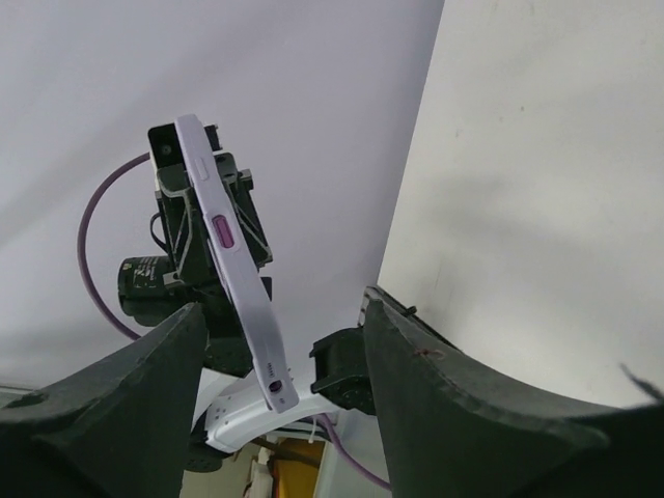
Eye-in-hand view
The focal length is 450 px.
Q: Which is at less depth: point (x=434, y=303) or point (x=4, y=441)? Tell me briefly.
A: Of point (x=434, y=303) and point (x=4, y=441), the shallower in depth is point (x=4, y=441).
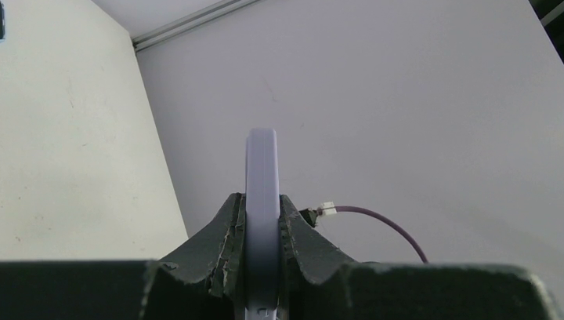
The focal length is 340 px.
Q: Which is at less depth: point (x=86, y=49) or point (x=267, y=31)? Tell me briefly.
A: Of point (x=86, y=49) and point (x=267, y=31), the shallower in depth is point (x=86, y=49).
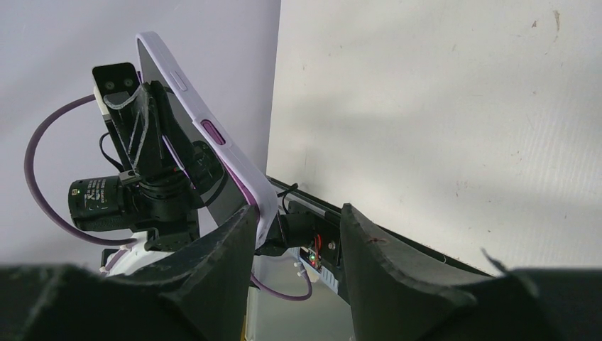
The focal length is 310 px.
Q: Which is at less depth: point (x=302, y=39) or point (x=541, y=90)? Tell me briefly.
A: Of point (x=302, y=39) and point (x=541, y=90), the shallower in depth is point (x=541, y=90).
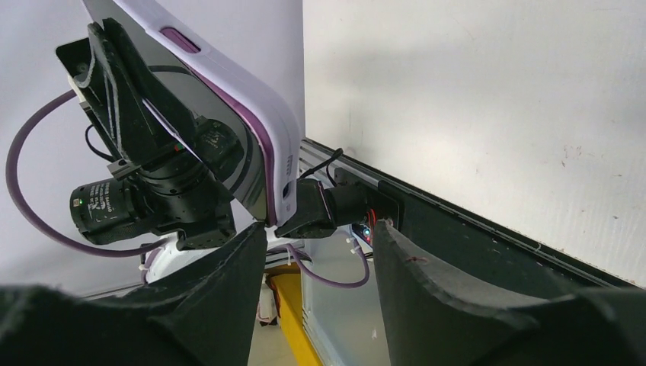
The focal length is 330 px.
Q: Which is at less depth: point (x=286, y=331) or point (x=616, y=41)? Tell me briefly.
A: Of point (x=286, y=331) and point (x=616, y=41), the shallower in depth is point (x=616, y=41).
